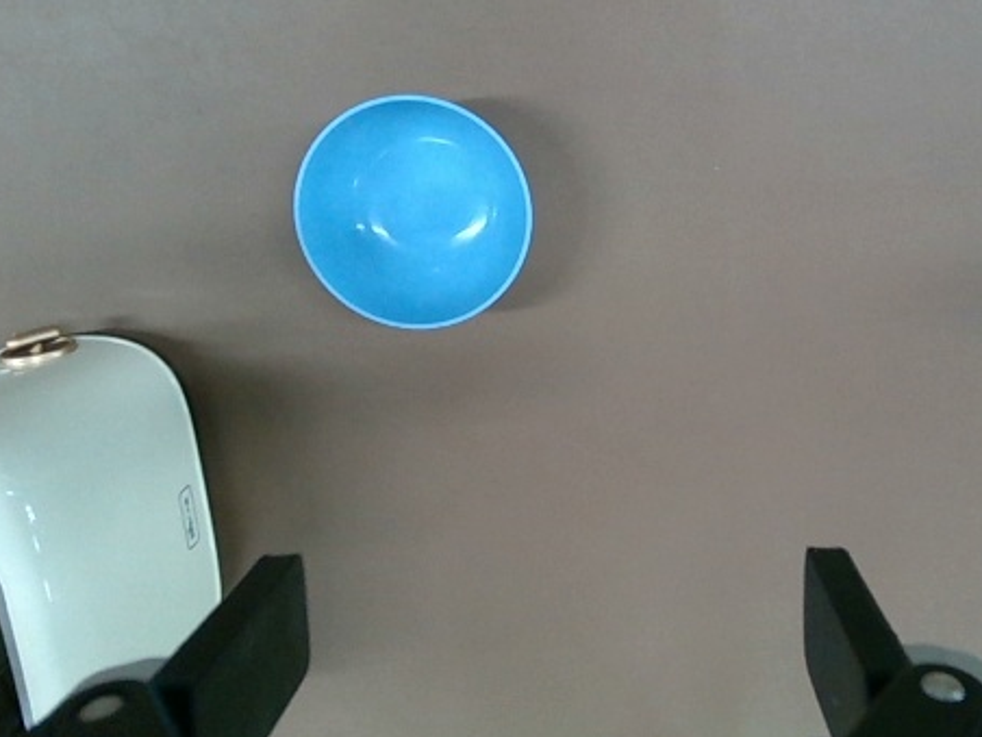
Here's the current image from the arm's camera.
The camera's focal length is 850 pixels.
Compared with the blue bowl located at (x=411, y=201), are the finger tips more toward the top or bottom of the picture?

bottom

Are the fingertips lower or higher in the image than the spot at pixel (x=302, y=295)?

lower

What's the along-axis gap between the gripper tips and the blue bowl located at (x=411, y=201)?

~35.7 cm

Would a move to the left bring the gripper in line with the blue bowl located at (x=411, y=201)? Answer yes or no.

yes

